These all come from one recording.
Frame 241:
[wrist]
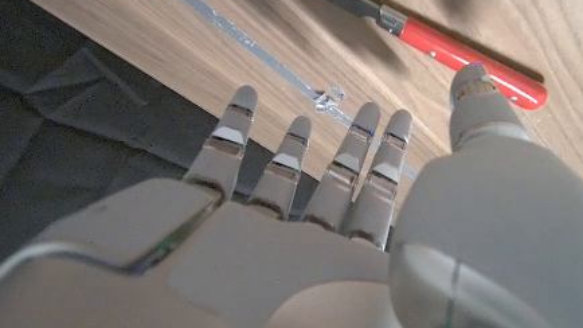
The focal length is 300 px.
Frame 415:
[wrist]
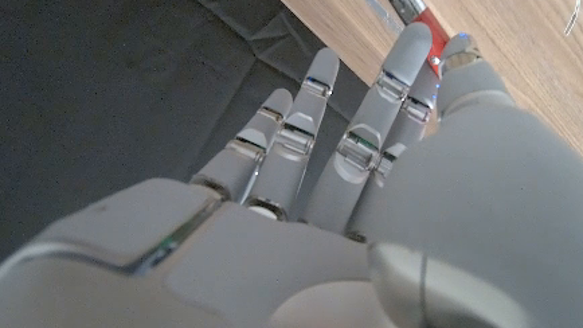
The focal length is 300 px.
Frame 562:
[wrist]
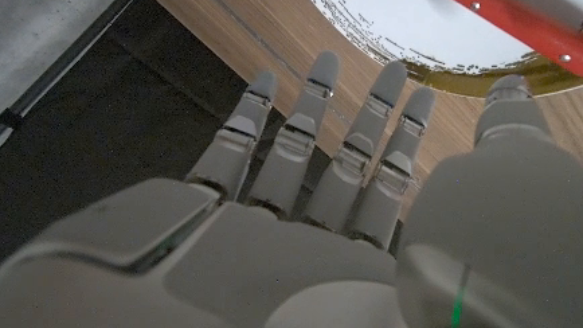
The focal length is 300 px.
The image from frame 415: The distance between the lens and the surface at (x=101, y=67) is 58.5cm.
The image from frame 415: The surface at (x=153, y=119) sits 60.9cm from the camera.
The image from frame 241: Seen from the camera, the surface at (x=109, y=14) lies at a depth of 33.2cm.
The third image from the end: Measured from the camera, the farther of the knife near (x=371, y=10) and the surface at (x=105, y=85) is the surface at (x=105, y=85).
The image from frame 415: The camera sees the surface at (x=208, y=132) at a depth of 62.2cm.
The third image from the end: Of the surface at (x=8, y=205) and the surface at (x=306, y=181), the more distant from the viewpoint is the surface at (x=306, y=181).
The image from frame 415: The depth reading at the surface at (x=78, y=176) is 61.6cm.
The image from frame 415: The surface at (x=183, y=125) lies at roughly 61.5cm from the camera.
